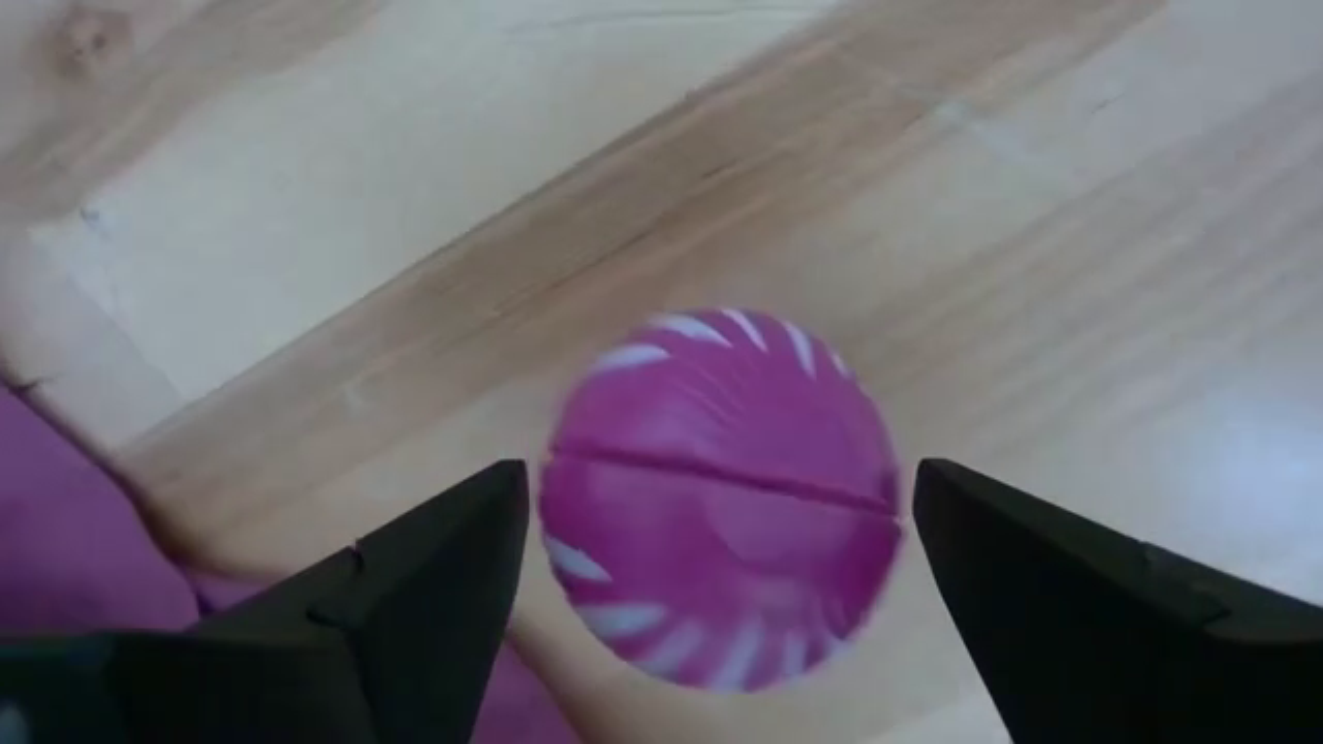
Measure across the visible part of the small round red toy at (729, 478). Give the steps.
Real size ~ 5.1 cm
Edge pixels: (663, 678), (782, 321)
Size in pixels = sqrt((782 - 663)**2 + (678 - 321)**2) = 376 px
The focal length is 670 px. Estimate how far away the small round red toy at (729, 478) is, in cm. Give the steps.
Distance from the camera = focal length * real size / size in pixels = 670 * 5.1 / 376 = 9.1 cm
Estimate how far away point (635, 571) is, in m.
0.086
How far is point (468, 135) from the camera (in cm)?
10.7
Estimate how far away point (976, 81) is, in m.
0.105
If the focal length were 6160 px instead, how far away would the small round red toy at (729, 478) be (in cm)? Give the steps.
Distance from the camera = focal length * real size / size in pixels = 6160 * 5.1 / 376 = 83.6 cm
